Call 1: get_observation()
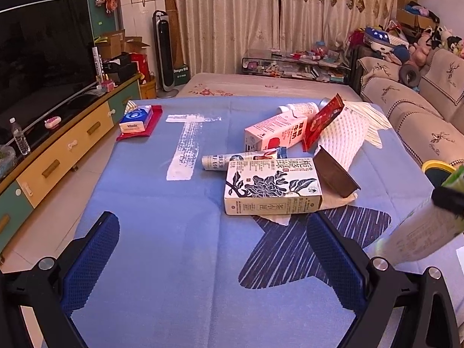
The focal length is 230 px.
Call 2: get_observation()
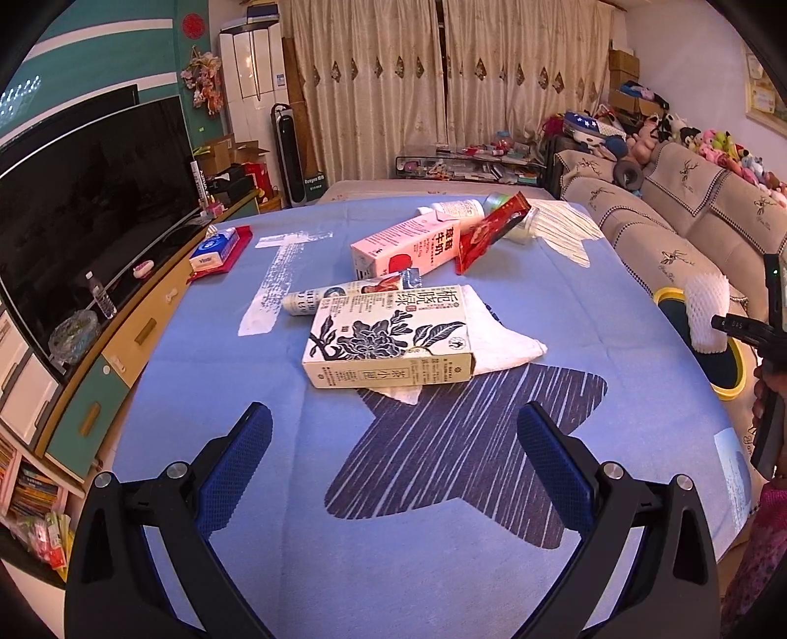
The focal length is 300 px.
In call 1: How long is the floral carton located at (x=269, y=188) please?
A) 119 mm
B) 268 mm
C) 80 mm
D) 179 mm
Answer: A) 119 mm
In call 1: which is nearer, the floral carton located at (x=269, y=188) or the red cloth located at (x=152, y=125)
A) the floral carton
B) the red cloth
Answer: A) the floral carton
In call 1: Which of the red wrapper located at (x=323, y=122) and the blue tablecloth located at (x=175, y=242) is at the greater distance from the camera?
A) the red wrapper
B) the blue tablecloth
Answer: A) the red wrapper
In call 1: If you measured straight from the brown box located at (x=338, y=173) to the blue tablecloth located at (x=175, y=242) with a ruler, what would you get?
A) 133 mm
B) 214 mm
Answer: B) 214 mm
